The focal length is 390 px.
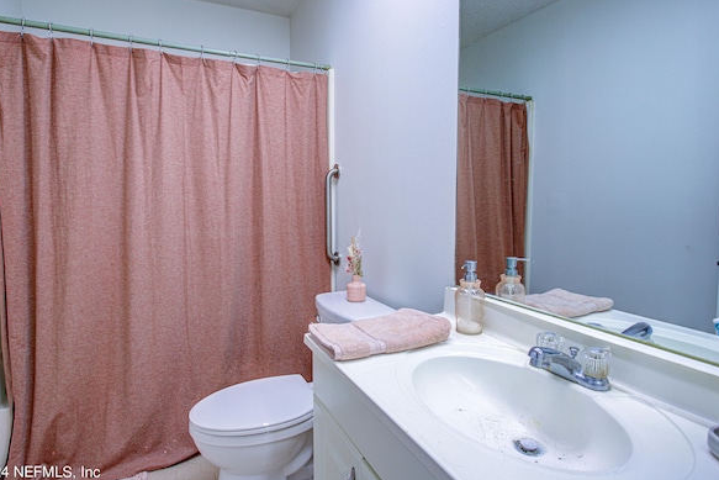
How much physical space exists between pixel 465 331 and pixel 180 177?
1.44 m

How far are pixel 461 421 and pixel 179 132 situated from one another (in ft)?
5.51

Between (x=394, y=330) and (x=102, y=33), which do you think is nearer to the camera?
(x=394, y=330)

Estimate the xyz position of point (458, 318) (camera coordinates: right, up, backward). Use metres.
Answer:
(0.29, -0.24, -1.17)

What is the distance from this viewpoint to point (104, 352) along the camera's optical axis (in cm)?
173

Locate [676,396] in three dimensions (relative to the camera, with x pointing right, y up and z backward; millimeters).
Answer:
(584, -288, -723)

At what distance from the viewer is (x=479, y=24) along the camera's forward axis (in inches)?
47.7

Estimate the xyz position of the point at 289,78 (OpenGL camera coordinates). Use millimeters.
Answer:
(-362, 831, -1978)

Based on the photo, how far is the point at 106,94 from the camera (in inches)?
66.1

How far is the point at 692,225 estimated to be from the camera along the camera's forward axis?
0.75m

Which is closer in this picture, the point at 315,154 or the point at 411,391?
the point at 411,391

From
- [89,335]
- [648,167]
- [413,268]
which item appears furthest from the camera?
[89,335]

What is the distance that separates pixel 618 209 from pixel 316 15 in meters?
1.99

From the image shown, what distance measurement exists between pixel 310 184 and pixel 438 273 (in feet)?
3.16

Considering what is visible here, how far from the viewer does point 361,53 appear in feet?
5.61

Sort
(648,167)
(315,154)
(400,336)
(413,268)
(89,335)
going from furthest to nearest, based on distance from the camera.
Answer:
(315,154)
(89,335)
(413,268)
(400,336)
(648,167)

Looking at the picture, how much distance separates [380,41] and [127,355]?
175 centimetres

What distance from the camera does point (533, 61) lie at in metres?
1.06

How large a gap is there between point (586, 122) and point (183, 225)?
1656 millimetres

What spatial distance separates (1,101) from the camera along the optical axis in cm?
152

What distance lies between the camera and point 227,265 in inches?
75.4

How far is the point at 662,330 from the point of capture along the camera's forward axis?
0.79 metres

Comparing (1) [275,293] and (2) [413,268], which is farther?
(1) [275,293]
